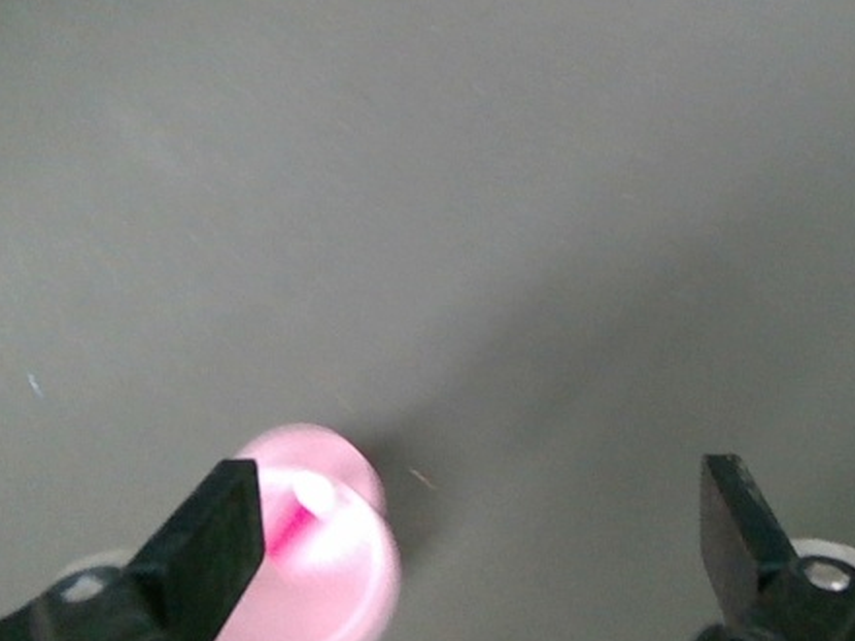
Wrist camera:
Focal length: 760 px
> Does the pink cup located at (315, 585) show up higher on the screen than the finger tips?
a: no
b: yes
a
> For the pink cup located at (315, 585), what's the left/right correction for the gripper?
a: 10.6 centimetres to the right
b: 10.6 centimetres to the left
b
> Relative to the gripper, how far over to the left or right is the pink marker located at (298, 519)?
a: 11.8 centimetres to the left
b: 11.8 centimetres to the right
a
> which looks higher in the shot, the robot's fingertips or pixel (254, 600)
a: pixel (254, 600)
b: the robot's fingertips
b
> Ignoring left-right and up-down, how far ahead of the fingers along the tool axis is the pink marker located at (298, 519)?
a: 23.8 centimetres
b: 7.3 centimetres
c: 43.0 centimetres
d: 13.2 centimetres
a
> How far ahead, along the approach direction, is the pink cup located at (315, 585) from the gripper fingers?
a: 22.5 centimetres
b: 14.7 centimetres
a
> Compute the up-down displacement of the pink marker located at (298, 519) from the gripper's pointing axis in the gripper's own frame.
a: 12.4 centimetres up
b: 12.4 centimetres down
b
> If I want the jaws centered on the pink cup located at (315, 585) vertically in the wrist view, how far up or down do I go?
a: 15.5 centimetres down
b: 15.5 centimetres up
a
